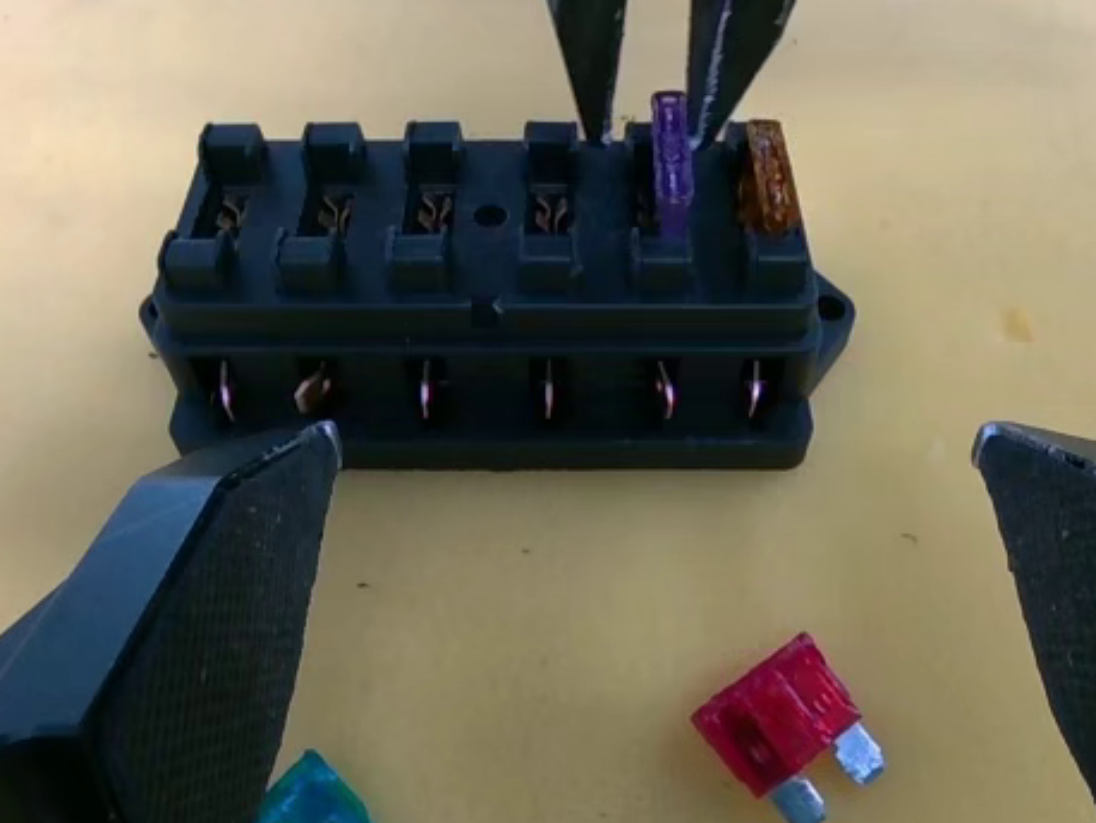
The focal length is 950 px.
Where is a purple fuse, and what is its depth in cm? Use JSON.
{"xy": [668, 173], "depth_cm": 13.1}
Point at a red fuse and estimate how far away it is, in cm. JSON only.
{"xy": [778, 718], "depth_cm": 11.9}
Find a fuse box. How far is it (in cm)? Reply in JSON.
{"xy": [496, 319], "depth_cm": 13.5}
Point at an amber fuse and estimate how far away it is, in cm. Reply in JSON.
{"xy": [769, 183], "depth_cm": 13.4}
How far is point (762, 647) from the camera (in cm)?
12.8
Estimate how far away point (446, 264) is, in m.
0.132
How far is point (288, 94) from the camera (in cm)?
20.3
